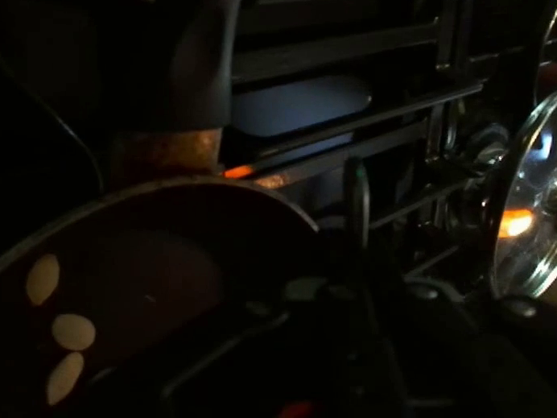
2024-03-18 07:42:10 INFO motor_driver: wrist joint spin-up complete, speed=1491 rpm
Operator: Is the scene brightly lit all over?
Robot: No, most of the scene is very dark.
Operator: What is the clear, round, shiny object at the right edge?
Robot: It looks like a glass lid.
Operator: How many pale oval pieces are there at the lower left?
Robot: There are three pale oval pieces.
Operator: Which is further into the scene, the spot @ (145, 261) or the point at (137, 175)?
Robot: spot @ (145, 261)
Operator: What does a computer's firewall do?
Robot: It filters network traffic to block connections that aren't allowed.
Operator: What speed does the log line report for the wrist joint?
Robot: 1491 rpm
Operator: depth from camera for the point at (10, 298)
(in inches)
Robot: 7.5
